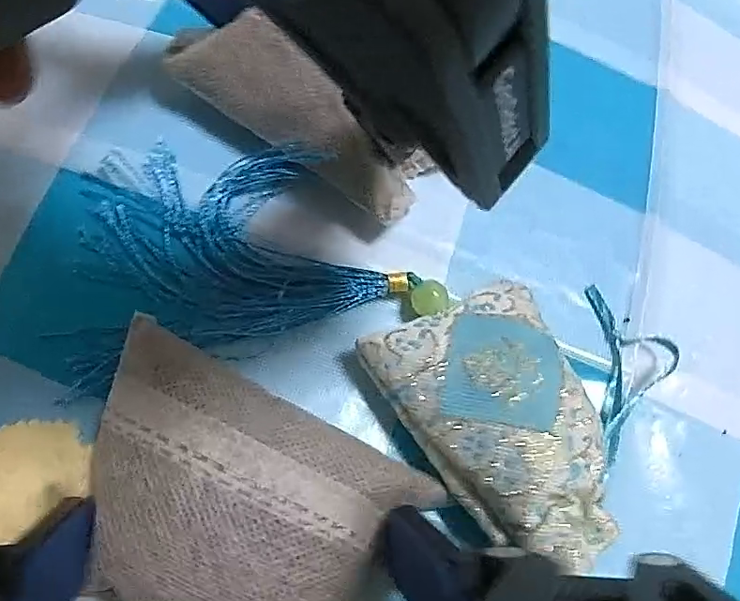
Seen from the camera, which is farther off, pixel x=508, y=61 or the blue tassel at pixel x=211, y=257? Looks like the blue tassel at pixel x=211, y=257.
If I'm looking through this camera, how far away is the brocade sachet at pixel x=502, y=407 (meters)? It's roughly 0.157 meters from the lens.
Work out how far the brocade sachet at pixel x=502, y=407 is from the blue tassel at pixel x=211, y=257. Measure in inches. Estimated: 3.3 inches.
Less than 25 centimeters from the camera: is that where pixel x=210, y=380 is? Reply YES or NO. YES.
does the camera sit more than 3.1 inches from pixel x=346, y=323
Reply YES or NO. YES.
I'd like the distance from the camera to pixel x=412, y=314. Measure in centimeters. I'd estimate 18.4 centimeters.
